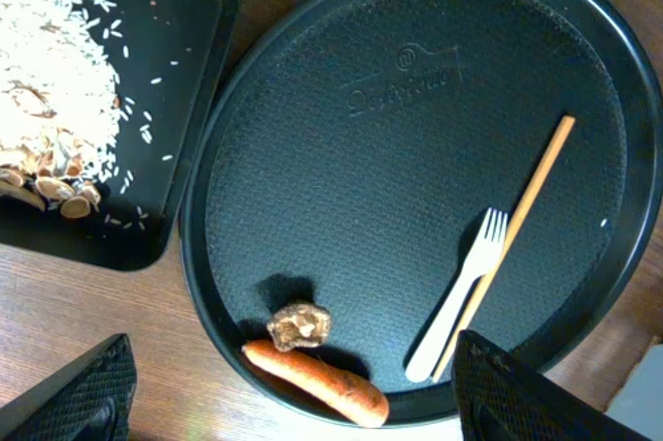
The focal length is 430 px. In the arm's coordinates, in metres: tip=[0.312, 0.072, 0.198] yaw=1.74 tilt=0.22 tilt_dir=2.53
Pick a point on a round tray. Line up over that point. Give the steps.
Round tray: at (397, 96)
Where the gripper would land: (249, 161)
Error right in the picture ≈ 0.101 m
Error up in the picture ≈ 0.043 m
Picture right, in the arm's axes = (cos(yaw), sin(yaw)) = (cos(1.74), sin(1.74)) = (-0.168, 0.986)
Picture up, in the arm's axes = (-sin(yaw), cos(yaw)) = (-0.986, -0.168)
Move = error right × picture right + error up × picture up = 0.101 × (-0.168, 0.986) + 0.043 × (-0.986, -0.168) = (-0.059, 0.092) m
New position = tip + move = (0.312, 0.072) + (-0.059, 0.092) = (0.253, 0.164) m
Distance to move = √((-0.059)² + 0.092²) = 0.109 m
Lined up to begin with (within 0.02 m)? 0.109 ≥ 0.02, so no
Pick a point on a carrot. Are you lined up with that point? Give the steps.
Carrot: at (336, 385)
Where the gripper would land: (249, 161)
Error right in the picture ≈ 0.062 m
Error up in the picture ≈ -0.174 m
Picture right, in the arm's axes = (cos(yaw), sin(yaw)) = (cos(1.74), sin(1.74)) = (-0.168, 0.986)
Picture up, in the arm's axes = (-sin(yaw), cos(yaw)) = (-0.986, -0.168)
Move = error right × picture right + error up × picture up = 0.062 × (-0.168, 0.986) + (-0.174) × (-0.986, -0.168) = (0.161, 0.090) m
New position = tip + move = (0.312, 0.072) + (0.161, 0.090) = (0.473, 0.162) m
Distance to move = √(0.161² + 0.090²) = 0.184 m
Lined up (within 0.02 m)? 0.184 ≥ 0.02, so no
